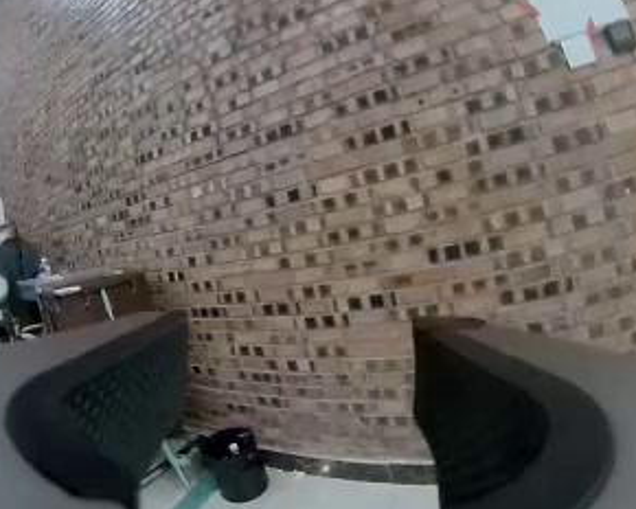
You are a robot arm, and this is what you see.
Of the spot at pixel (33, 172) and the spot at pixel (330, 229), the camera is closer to the spot at pixel (330, 229).
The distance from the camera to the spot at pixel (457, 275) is 3.4 ft.
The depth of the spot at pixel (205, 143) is 4.3 ft.
